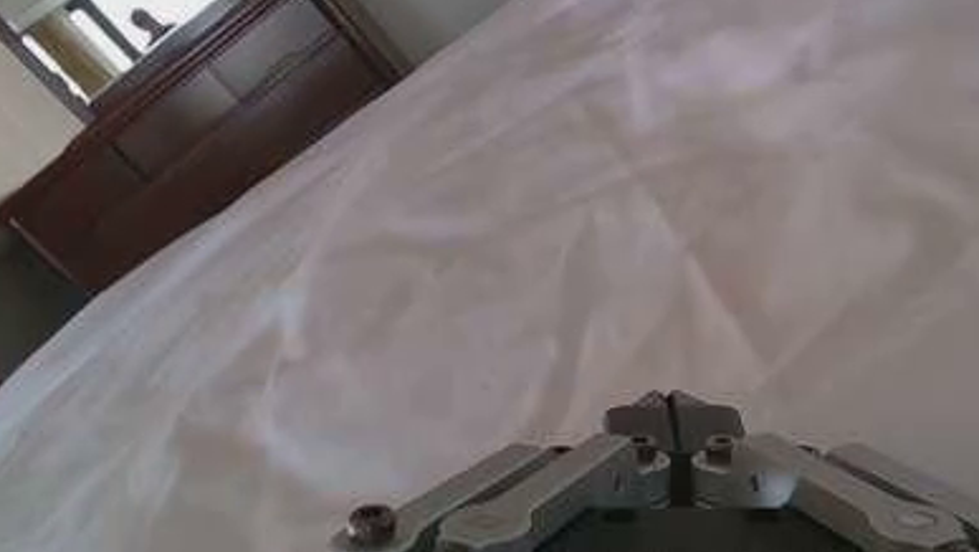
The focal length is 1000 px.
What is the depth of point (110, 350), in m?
1.012
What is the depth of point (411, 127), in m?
0.859
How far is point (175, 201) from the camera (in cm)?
290.9
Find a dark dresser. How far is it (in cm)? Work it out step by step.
Pixel: (256, 79)
Endpoints: (31, 242), (355, 8)
Apparent size = sqrt((355 - 31)^2 + (242 - 8)^2) = 400 px
Actual size ≈ 116.3 cm
Distance = focal length * actual size / apparent size = 1000 * 116.3 / 400 = 290.8 cm
